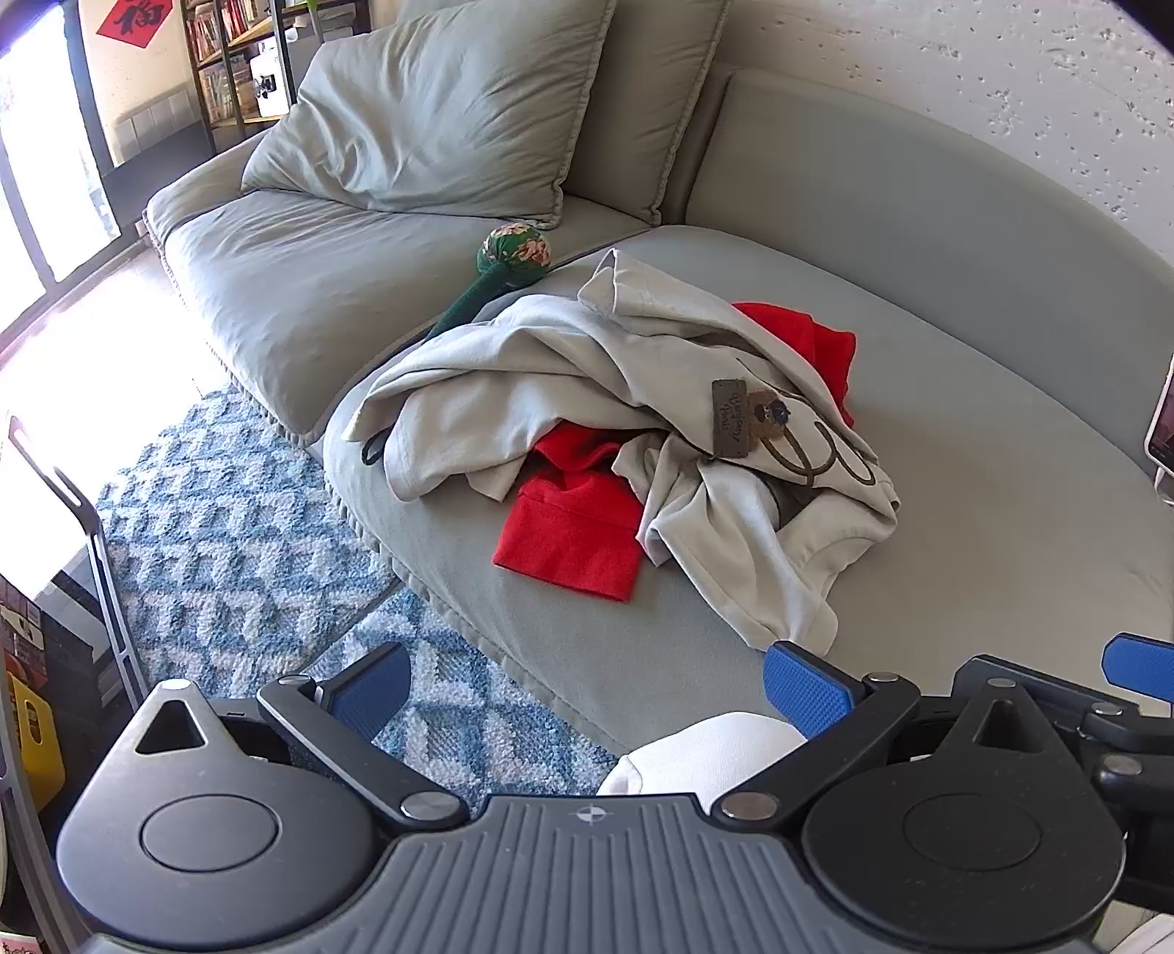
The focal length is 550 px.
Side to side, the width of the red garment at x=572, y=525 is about 7.4 centimetres.
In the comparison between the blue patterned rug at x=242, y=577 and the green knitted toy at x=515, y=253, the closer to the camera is the green knitted toy.
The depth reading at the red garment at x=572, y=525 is 31.4 centimetres.
